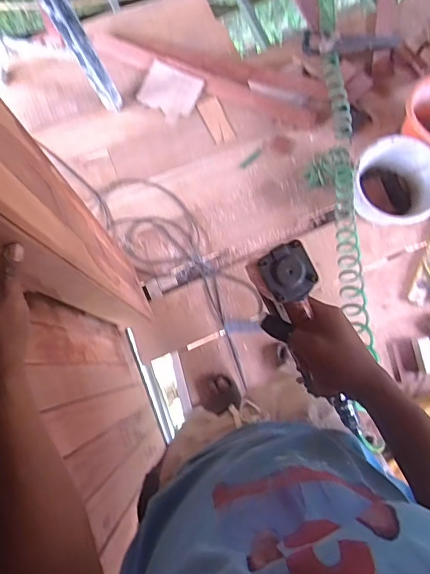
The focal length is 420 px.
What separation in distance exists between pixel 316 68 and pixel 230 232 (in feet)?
2.223

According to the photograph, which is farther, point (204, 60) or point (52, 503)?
point (204, 60)

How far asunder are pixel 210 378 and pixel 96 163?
85.9cm

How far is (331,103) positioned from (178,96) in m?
0.551

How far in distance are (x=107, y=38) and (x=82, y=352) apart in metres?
1.271

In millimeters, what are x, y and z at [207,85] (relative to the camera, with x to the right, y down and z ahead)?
(-28, -755, 1525)

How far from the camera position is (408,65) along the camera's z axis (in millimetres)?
1481

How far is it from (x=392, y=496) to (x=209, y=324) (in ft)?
3.338

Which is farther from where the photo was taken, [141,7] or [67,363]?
[141,7]

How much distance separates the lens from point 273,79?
1.577 metres

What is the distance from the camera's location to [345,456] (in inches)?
17.66

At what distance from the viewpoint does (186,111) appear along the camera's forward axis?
1.515m

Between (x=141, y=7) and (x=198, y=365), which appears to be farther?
(x=141, y=7)

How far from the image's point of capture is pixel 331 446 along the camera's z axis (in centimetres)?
46.1

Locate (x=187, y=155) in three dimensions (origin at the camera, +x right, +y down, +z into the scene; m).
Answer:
(-0.102, -0.479, 1.499)

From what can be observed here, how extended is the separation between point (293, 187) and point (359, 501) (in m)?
1.258

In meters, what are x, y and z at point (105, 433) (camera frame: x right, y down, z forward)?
(-0.202, 0.265, 0.804)

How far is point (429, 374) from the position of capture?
1345mm

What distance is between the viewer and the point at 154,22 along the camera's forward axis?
158.1 centimetres

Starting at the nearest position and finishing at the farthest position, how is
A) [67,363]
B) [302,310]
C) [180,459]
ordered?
[302,310] → [180,459] → [67,363]

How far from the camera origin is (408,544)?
275mm

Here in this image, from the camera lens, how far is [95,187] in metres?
1.509

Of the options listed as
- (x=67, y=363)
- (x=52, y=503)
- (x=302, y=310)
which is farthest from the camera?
(x=67, y=363)
